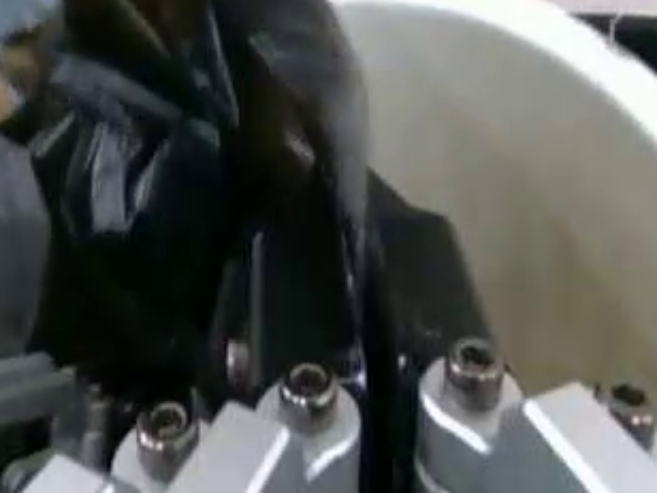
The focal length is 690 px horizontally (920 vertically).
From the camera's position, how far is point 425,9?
24.4 cm

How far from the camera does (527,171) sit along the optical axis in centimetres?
24.7

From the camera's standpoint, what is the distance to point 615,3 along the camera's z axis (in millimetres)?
517

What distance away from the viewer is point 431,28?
246 millimetres

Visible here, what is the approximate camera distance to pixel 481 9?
237 mm
